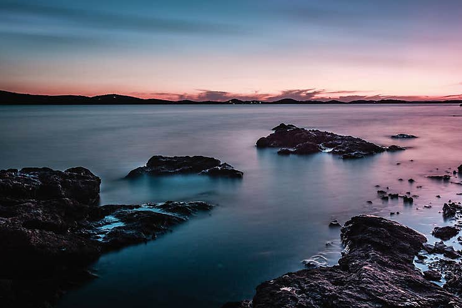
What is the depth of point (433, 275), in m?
6.934
